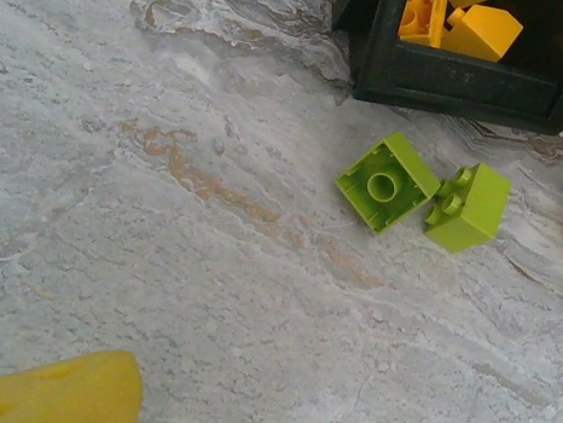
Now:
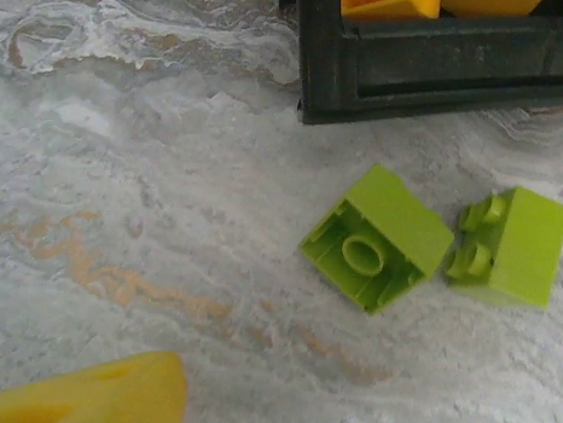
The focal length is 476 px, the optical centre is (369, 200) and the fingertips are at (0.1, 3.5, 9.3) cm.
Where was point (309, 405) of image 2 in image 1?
[326, 294]
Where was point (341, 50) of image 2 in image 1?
[392, 53]
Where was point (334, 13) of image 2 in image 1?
[394, 30]
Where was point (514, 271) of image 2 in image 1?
[477, 209]
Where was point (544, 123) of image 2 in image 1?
[490, 143]
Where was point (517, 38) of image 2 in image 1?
[489, 73]
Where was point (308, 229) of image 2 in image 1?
[336, 175]
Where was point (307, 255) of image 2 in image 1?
[339, 187]
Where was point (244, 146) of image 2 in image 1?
[299, 113]
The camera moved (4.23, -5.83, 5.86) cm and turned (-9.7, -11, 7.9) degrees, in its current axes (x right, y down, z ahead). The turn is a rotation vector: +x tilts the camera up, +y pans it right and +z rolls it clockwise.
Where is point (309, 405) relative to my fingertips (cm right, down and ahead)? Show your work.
Same point in image 1: (326, 294)
Lens distortion: small
Corrected for the turn = (326, 294) rotated by (9.7, 11, -7.9) degrees = (425, 211)
Parallax in y = 211 - 405 = -194 px
Pixels from centre = 211 - 200 = 11 px
Depth = (focal length × move down - pixels from centre × move ahead) / parallax = (476 × (-5.83) - 11 × 5.86) / (-194) = (-2775.08 - 64.46) / (-194) = -2839.54 / (-194) = 14.6 cm
Right of the camera = (x - centre x) × depth / focal length = (309 - 369) × 14.6 / 476 = -1.8 cm
Down from the camera = (y - centre y) × depth / focal length = (405 - 200) × 14.6 / 476 = 6.3 cm
From the fingertips = (right, down, depth) - fingertips = (-1.8, 6.3, 14.6) - (0.1, 3.5, 9.3) = (-1.9, 2.8, 5.3) cm
Would closing now pinch that exact spot? no
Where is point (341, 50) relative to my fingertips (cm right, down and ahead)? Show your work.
Same point in image 1: (392, 53)
Lens distortion: small
Corrected for the turn = (392, 53) rotated by (9.7, 11, -7.9) degrees = (462, -55)
Parallax in x = 462 - 341 = 121 px
Pixels from centre = 462 - 369 = 93 px
Depth = (focal length × move right - pixels from centre × move ahead) / parallax = (476 × 4.23 - 93 × 5.86) / 121 = (2013.48 - 544.98) / 121 = 1468.5 / 121 = 12.1 cm
Right of the camera = (x - centre x) × depth / focal length = (341 - 369) × 12.1 / 476 = -0.7 cm
Down from the camera = (y - centre y) × depth / focal length = (50 - 200) × 12.1 / 476 = -3.8 cm
From the fingertips = (right, down, depth) - fingertips = (-0.7, -3.8, 12.1) - (0.1, 3.5, 9.3) = (-0.8, -7.3, 2.8) cm
Would closing now pinch that exact spot? no
